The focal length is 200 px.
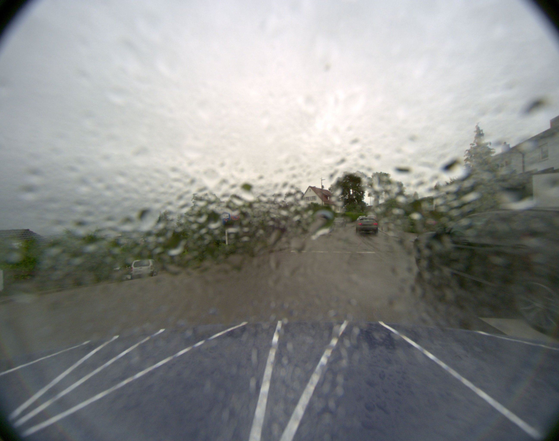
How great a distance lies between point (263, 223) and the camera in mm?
10624

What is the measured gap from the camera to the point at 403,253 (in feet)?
29.4

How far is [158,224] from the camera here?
59.7 metres

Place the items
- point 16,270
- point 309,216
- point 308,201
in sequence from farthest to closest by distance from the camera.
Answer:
point 308,201 > point 309,216 > point 16,270

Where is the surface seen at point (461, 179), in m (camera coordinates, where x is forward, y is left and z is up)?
(17.63, -16.23, 3.89)

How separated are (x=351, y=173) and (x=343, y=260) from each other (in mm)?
77720

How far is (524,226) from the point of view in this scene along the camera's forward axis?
112 inches

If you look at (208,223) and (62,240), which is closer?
(208,223)

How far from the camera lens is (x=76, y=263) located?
1278 cm

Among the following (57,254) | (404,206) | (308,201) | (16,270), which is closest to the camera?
(16,270)

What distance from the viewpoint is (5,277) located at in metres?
7.93

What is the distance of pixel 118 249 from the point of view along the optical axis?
17013 millimetres

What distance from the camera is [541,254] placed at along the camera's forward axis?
2509mm

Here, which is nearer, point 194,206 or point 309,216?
point 309,216

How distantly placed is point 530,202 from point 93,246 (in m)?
30.8

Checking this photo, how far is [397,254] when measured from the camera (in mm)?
8882

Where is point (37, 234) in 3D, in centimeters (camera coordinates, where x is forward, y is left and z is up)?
(1975, 2446, -116)

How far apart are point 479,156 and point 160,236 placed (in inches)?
2801

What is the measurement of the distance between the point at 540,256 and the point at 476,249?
946mm

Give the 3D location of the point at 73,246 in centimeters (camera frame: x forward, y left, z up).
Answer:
(1279, 1348, -158)

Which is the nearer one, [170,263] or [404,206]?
[404,206]

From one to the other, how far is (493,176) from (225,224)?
2221 cm

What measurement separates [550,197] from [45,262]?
29157 millimetres
